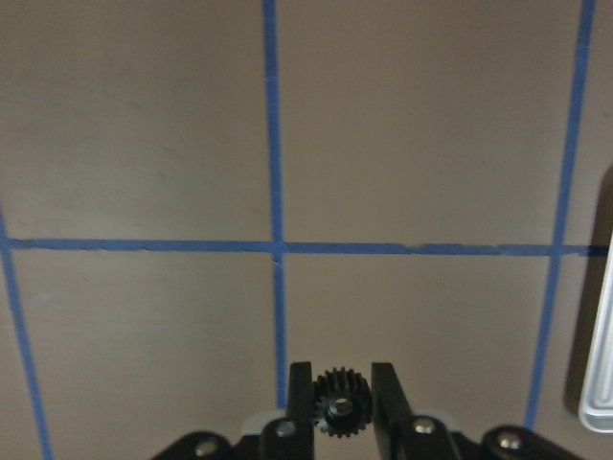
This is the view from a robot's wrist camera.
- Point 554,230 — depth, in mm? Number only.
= 379
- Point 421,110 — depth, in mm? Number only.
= 352
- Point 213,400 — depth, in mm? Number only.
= 430
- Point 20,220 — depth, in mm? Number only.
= 381
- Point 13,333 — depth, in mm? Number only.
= 412
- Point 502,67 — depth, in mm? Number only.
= 342
